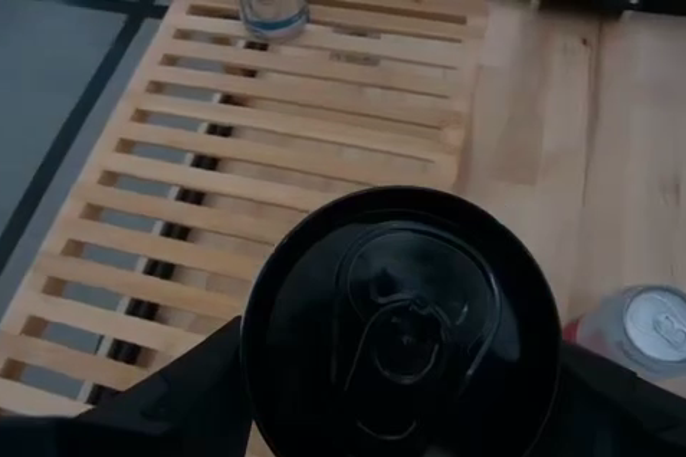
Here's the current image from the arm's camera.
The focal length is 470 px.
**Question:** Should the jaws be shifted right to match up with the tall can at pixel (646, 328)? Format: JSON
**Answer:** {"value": true}

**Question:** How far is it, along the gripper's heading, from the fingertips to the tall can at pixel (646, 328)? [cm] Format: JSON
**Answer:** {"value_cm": 17.1}

